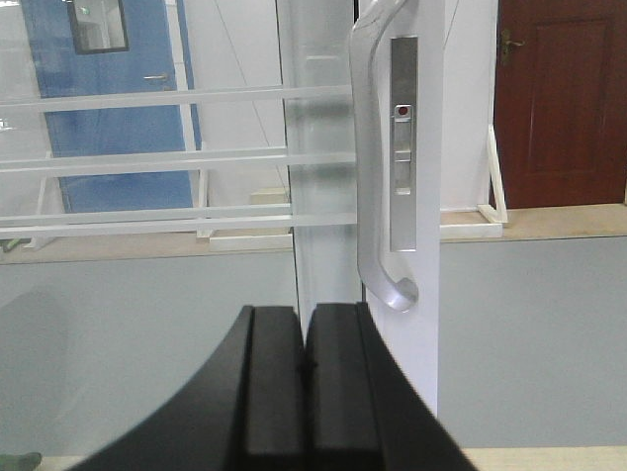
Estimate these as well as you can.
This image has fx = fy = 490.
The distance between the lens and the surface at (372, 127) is 0.4 m.
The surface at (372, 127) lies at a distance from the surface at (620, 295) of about 2.1 m.
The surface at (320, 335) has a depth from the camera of 0.1 m.
